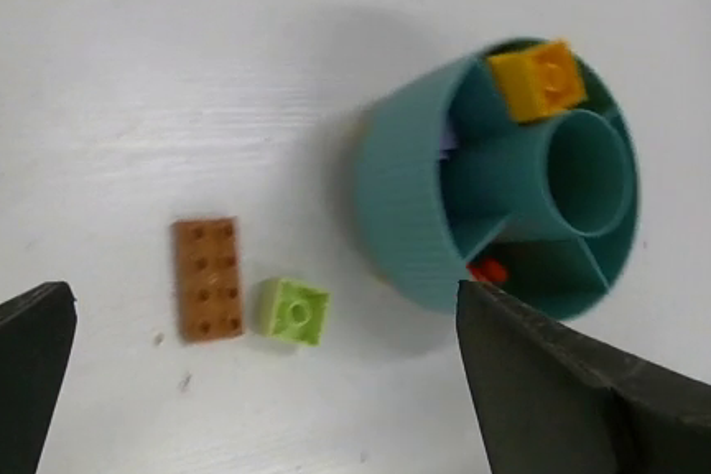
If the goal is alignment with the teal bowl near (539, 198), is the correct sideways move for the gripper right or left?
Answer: right
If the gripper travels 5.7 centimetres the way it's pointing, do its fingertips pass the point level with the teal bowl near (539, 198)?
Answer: no
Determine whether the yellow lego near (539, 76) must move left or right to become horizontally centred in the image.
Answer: left
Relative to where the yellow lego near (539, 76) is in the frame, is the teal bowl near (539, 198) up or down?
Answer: down
